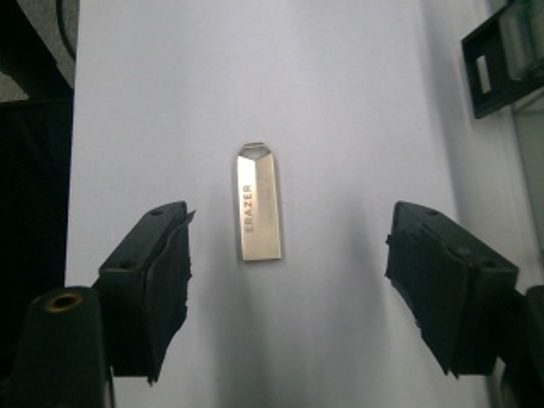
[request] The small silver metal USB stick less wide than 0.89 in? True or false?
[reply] true
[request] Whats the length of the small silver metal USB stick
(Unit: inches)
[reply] 1.5
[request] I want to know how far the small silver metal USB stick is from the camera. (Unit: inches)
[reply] 4.6
